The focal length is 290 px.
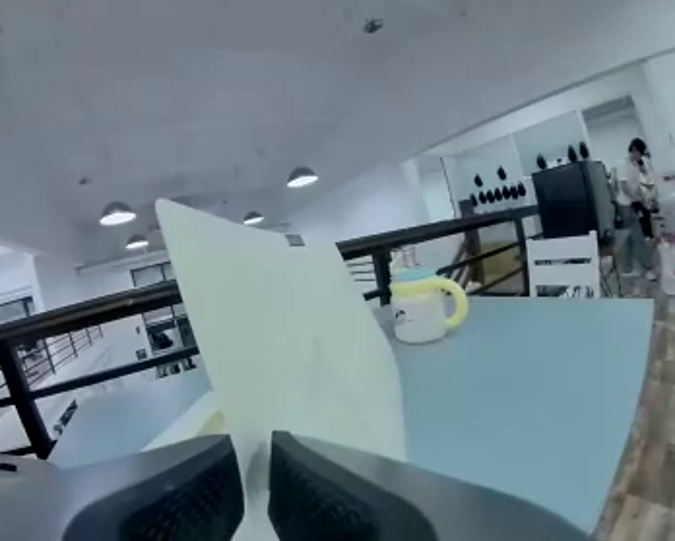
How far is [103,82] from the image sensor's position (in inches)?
83.21

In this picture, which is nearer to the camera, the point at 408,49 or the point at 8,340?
the point at 8,340

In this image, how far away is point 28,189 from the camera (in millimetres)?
2510

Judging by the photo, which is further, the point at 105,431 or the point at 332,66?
the point at 332,66

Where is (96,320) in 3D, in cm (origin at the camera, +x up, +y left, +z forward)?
(-14.3, 69.1, 65.3)

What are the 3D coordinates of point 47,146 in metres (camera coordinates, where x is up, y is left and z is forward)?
(1.667, 3.466, 2.371)

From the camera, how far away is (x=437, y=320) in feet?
2.140

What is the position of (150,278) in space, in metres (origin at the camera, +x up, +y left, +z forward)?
(-0.146, 4.473, 6.094)

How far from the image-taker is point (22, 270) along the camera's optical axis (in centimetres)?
307.0

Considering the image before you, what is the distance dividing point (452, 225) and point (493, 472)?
1.390 metres

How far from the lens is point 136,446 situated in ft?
1.136

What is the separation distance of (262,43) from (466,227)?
2872mm

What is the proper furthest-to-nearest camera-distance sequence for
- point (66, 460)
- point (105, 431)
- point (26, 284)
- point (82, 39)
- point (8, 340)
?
point (26, 284), point (82, 39), point (8, 340), point (105, 431), point (66, 460)

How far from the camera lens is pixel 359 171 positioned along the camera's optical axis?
206.91 inches

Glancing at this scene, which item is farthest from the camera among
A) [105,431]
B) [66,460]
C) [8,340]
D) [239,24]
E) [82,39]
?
[239,24]

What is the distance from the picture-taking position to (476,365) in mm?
504

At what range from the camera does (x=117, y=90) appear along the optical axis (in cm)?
232.3

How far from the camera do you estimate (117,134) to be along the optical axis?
294.3 cm

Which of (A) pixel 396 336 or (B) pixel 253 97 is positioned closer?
(A) pixel 396 336

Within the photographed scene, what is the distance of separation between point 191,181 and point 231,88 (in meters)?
2.250

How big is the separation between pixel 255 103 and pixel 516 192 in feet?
15.128

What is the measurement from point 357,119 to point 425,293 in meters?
4.927

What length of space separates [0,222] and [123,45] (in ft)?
8.918
